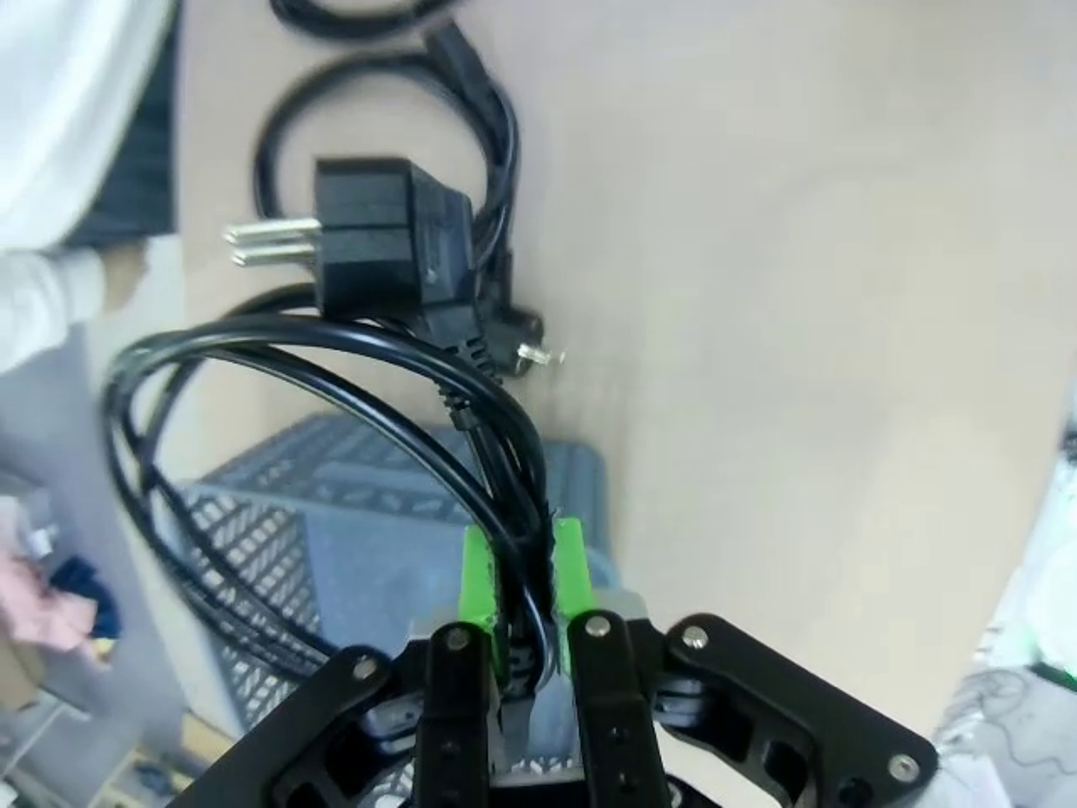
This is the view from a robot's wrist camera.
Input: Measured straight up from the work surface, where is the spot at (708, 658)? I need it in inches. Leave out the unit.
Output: 9.7
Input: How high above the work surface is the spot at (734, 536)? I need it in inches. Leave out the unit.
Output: 0.0
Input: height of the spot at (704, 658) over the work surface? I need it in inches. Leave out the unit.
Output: 9.7
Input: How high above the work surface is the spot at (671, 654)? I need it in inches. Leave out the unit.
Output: 9.6
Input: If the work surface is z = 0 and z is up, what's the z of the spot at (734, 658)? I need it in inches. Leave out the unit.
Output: 9.7
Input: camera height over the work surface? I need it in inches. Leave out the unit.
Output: 12.9
